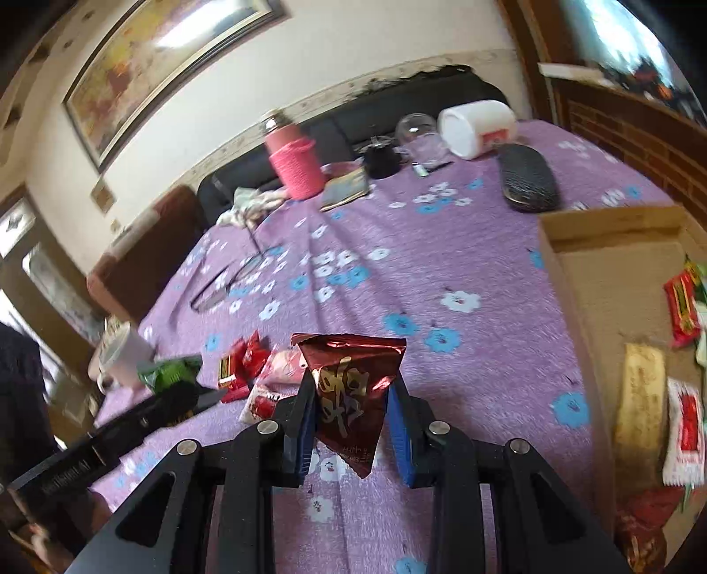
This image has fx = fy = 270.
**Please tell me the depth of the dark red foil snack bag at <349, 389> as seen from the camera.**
105 mm

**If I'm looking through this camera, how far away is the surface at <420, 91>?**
1011 mm

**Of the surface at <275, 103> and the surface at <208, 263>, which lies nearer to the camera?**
the surface at <208, 263>

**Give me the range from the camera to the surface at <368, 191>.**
393 mm

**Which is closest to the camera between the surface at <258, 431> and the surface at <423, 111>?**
the surface at <258, 431>

